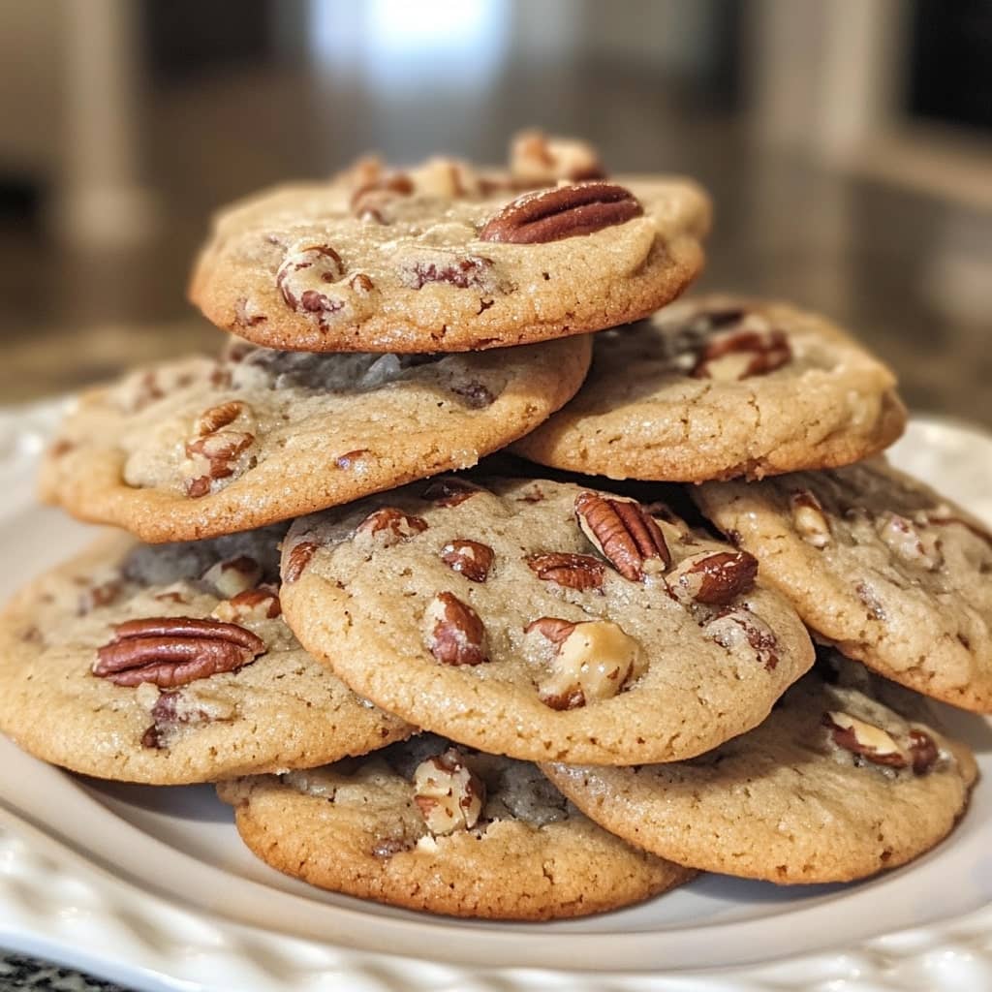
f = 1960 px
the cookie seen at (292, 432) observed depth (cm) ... 30.7
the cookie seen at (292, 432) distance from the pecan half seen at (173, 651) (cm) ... 3.8
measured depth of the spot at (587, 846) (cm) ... 29.5
